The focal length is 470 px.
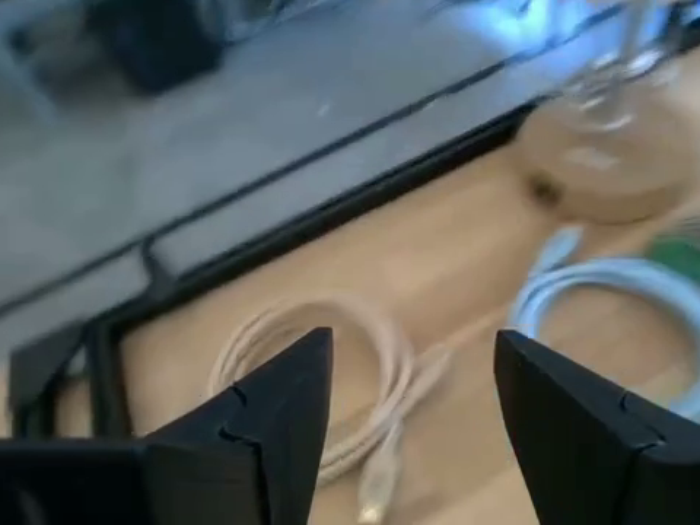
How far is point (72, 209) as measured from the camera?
208.3cm

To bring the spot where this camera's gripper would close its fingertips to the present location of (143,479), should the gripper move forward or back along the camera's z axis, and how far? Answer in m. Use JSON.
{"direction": "back", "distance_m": 0.073}

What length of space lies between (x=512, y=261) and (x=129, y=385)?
31.0 centimetres

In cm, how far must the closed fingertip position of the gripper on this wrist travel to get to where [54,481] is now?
8.1

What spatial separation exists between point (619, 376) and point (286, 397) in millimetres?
287

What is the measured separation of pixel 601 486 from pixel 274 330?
320 millimetres

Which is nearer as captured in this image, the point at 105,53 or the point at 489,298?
the point at 489,298

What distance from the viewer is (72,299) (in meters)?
1.722

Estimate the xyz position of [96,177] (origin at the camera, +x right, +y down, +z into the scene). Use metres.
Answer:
(-1.158, -0.391, 2.208)

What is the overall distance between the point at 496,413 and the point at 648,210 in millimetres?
204

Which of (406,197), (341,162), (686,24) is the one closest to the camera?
(406,197)

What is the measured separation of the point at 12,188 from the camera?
2.285 m

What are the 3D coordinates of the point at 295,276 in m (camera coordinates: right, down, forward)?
(-0.045, 0.012, 0.401)

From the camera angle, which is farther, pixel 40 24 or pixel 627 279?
pixel 40 24

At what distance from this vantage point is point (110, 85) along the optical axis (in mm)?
2730

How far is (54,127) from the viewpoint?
260.4 cm

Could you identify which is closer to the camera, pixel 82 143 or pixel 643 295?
pixel 643 295

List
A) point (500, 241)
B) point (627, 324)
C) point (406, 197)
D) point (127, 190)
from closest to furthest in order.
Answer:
point (627, 324) < point (500, 241) < point (406, 197) < point (127, 190)

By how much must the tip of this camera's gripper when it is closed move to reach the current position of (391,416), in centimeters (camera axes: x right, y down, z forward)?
(1.2, 7.8, 19.1)

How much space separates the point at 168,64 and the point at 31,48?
78.0 centimetres

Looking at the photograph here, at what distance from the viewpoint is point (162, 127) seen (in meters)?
2.394

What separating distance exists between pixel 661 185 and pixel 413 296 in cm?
20.3

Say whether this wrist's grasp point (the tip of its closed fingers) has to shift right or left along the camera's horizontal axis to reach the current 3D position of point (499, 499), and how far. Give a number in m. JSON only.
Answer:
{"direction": "right", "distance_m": 0.070}

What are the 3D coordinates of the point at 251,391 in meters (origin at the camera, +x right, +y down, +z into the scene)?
(-0.015, 0.020, 0.074)

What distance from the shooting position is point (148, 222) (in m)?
1.918

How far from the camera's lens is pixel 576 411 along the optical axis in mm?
69

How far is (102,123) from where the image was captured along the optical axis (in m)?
2.531
